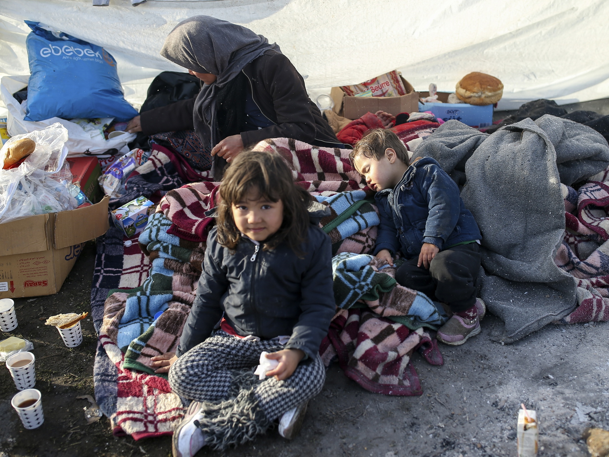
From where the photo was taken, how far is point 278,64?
3.27m

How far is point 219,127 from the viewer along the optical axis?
11.5ft

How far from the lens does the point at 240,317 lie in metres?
1.98

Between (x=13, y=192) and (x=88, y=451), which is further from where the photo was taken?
(x=13, y=192)

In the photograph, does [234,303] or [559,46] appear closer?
[234,303]

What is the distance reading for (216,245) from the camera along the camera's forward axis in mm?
1971

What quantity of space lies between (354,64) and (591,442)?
11.9ft

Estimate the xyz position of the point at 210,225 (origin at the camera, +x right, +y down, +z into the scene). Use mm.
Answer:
(-536, -16, 2689)

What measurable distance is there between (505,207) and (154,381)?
2.11 metres

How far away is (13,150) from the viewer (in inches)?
111

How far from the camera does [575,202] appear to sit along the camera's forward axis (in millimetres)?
3059

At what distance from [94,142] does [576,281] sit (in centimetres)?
368

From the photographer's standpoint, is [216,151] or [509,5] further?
[509,5]

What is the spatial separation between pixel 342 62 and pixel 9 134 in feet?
9.69

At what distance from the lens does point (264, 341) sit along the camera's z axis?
196 cm

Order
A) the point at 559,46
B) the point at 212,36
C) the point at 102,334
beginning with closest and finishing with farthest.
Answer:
the point at 102,334 < the point at 212,36 < the point at 559,46

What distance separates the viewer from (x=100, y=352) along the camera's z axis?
235 centimetres

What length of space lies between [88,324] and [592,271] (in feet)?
9.36

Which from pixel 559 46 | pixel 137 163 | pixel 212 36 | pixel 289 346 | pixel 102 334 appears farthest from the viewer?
pixel 559 46

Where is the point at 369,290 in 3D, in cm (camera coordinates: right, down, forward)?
(32, 30, 231)

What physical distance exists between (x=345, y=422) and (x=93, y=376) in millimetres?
1198

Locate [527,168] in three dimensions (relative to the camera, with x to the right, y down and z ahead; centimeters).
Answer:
(128, -34, 269)

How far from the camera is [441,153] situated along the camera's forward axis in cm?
310
